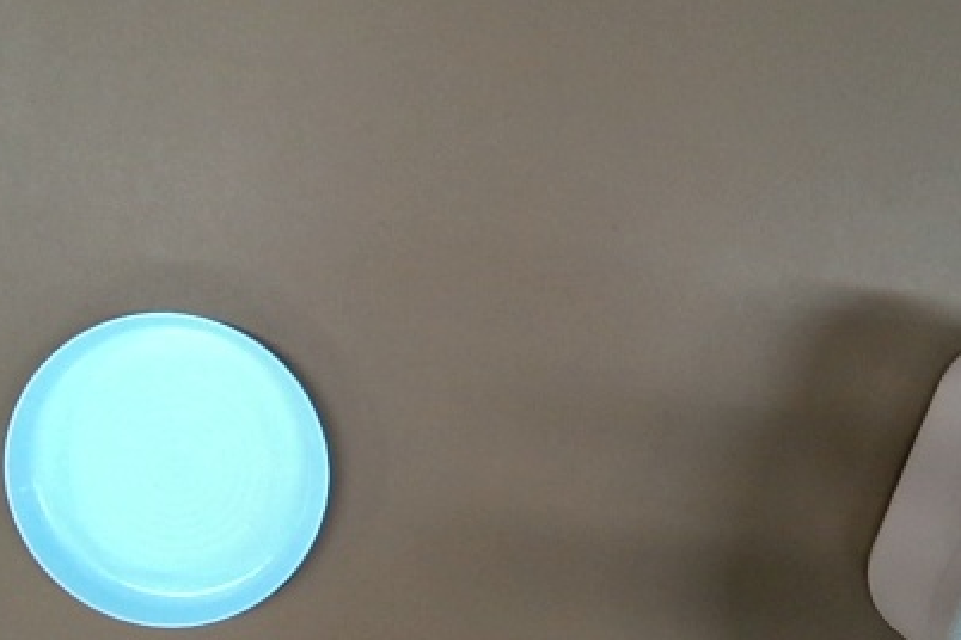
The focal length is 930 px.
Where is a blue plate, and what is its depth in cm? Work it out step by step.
Location: (163, 469)
Opposite edges: (3, 470), (328, 470)
Size in pixels = 328 - 3 = 325 px
Actual size ≈ 18.7 cm
Distance = focal length × actual size / size in pixels = 930 × 18.7 / 325 = 53.5 cm
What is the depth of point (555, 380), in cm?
55.6
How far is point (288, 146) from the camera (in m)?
0.528
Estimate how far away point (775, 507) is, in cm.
57.4
